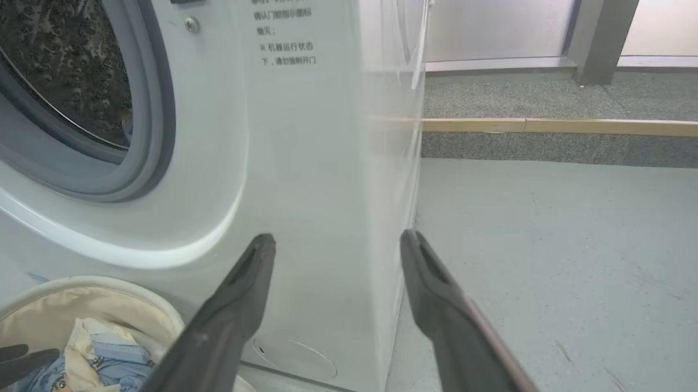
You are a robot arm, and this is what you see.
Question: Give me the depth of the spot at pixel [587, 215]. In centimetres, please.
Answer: approx. 69.7 cm

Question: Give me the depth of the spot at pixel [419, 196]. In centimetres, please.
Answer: approx. 79.6 cm

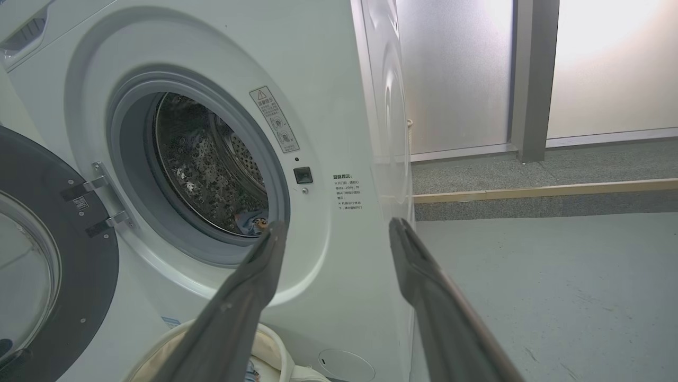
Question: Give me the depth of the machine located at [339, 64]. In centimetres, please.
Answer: approx. 25.9 cm

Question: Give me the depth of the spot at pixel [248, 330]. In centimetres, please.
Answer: approx. 7.1 cm

